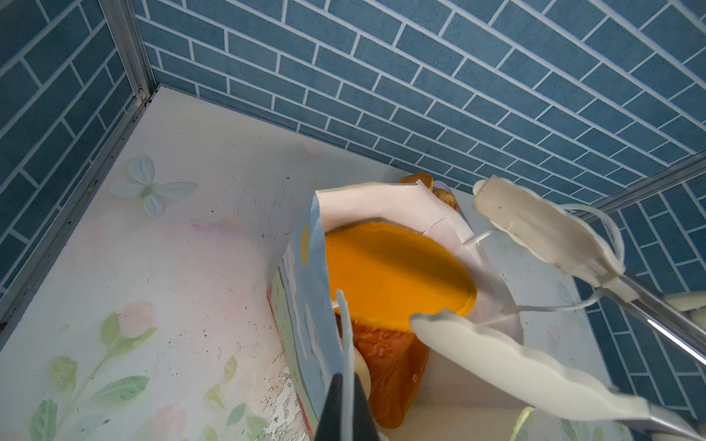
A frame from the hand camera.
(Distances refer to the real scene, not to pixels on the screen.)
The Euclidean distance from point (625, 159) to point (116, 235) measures 42 in.
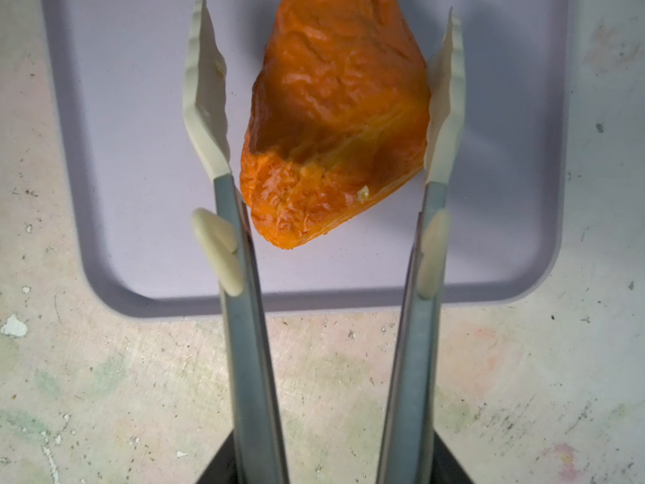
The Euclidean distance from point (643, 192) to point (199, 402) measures 12 in.
